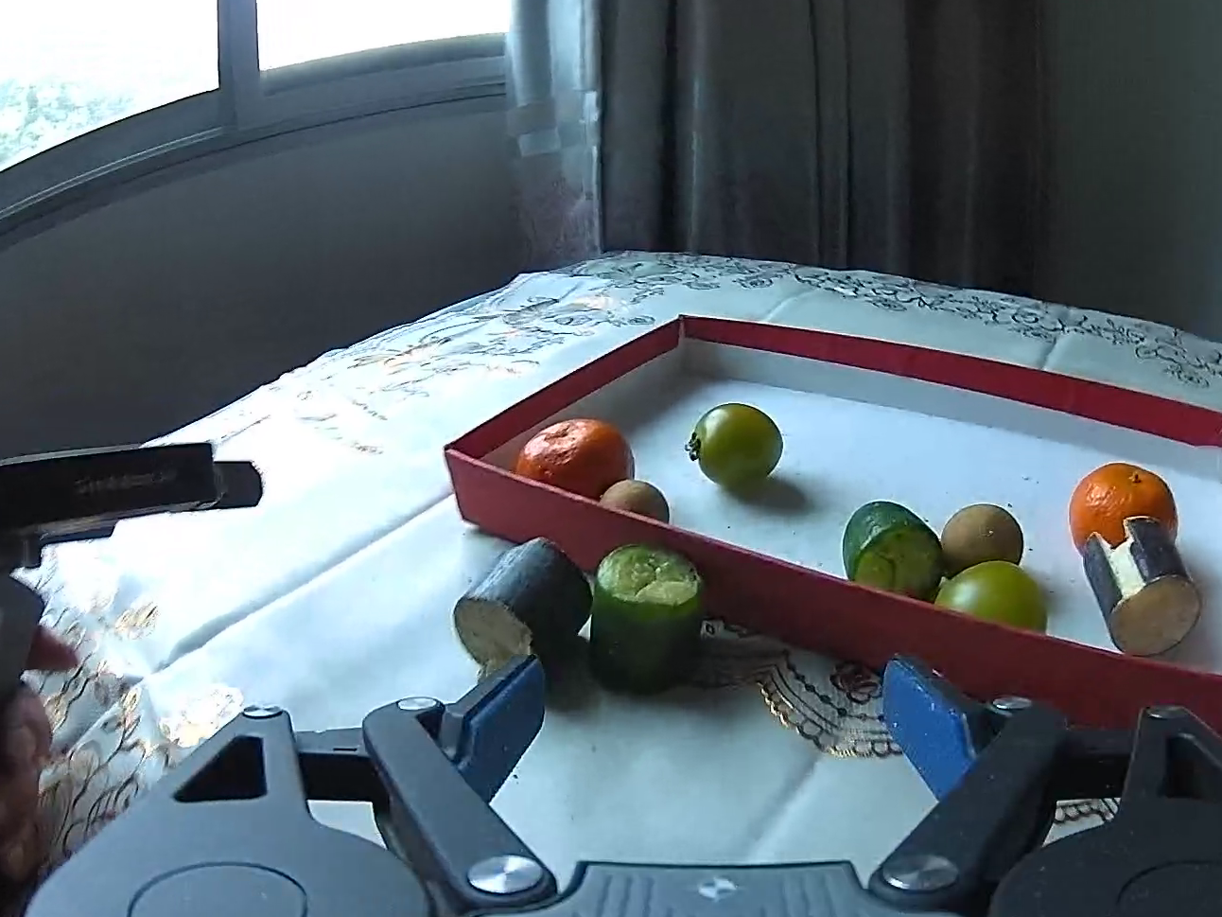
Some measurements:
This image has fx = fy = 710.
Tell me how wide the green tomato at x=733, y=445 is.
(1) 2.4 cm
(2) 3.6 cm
2
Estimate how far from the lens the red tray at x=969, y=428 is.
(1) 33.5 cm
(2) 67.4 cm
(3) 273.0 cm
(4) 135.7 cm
1
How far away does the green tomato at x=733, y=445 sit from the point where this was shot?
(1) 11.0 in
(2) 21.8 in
1
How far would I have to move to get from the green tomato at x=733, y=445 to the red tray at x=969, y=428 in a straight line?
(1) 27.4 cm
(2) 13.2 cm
2
